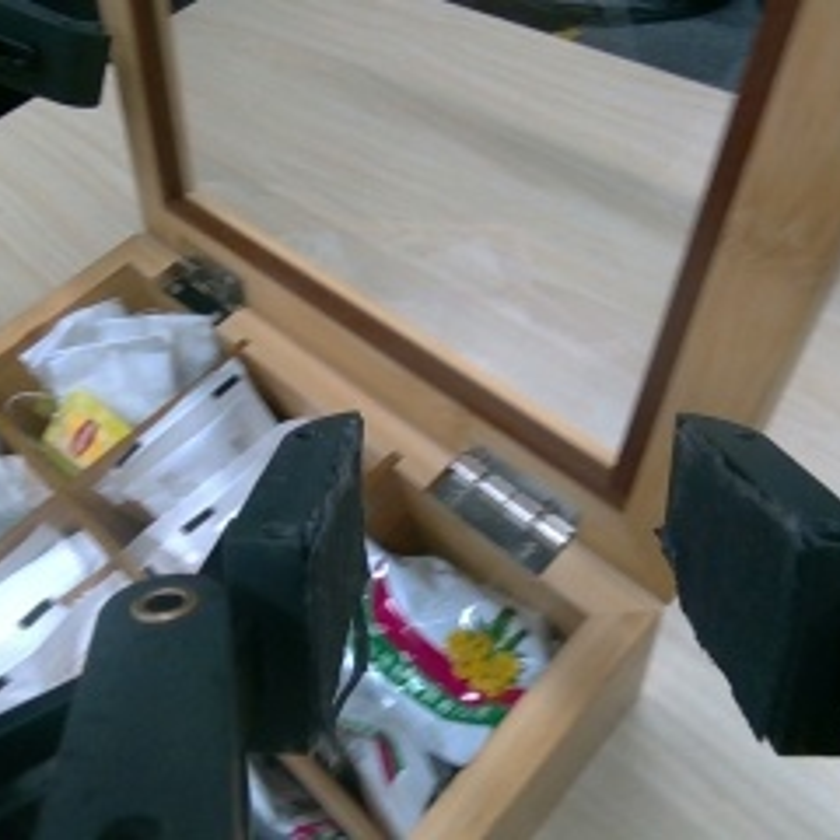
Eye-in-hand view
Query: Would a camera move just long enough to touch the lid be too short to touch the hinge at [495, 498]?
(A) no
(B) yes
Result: A
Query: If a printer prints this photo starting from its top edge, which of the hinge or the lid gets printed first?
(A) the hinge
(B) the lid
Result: B
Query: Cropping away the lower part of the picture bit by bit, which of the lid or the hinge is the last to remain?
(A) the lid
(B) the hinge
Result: A
